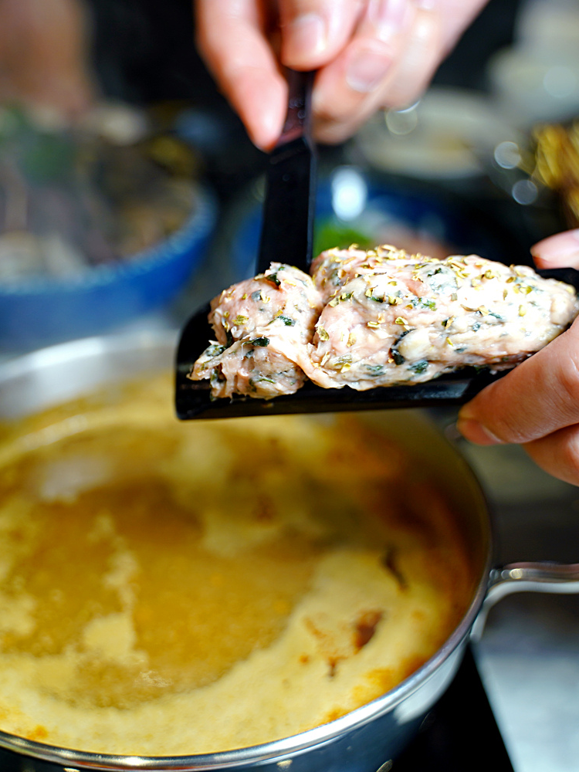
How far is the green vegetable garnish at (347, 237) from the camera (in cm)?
65.1
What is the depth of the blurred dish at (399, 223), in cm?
67.1
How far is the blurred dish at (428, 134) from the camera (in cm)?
76.9
